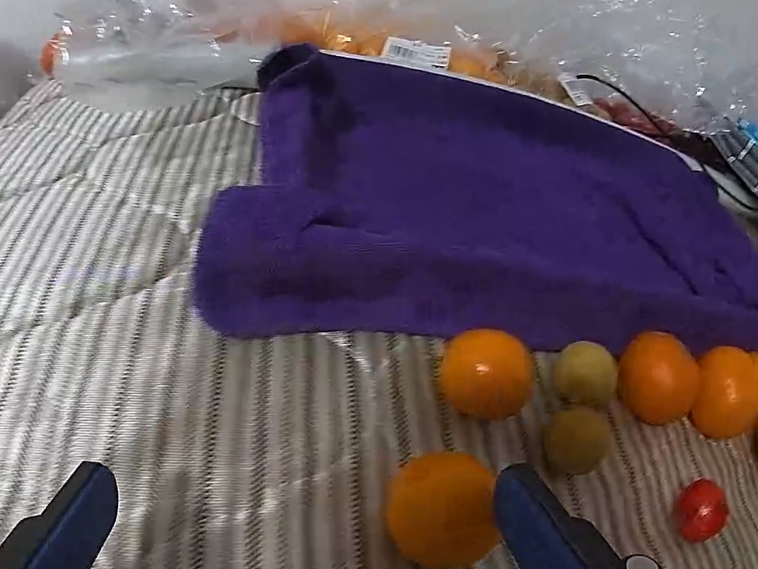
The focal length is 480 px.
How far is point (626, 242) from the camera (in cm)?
24.4
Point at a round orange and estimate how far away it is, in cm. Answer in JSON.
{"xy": [485, 367], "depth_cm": 14.7}
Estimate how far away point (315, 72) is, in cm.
24.2
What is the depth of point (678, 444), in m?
0.161
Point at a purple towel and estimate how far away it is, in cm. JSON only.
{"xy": [416, 201], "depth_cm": 23.6}
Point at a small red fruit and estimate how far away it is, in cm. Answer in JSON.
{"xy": [701, 511], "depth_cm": 12.4}
